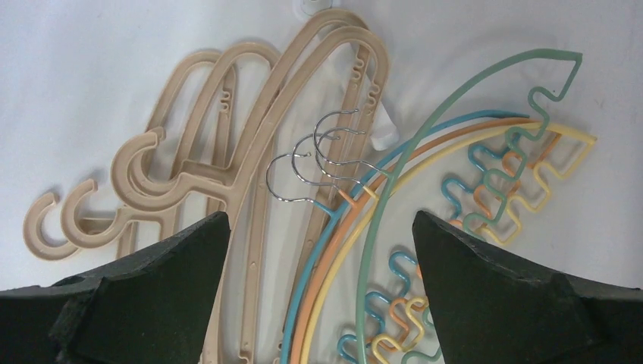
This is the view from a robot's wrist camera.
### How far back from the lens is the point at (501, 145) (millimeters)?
351

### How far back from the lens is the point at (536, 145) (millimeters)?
348

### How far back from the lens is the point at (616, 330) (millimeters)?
50

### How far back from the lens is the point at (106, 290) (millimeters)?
66

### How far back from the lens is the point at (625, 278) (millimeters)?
324

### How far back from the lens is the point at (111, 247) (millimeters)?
356

